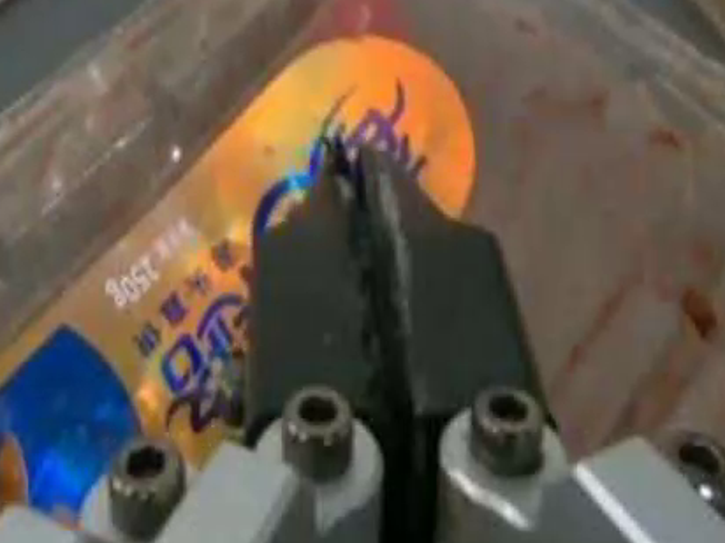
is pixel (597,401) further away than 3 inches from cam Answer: yes
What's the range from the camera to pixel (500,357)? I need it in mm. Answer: It's about 106 millimeters away.
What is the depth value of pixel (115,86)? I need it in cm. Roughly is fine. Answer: Close to 18 centimeters.
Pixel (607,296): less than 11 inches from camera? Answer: yes
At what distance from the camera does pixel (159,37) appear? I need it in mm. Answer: 188 millimeters.
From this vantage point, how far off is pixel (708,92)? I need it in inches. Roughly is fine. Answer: That's 7 inches.
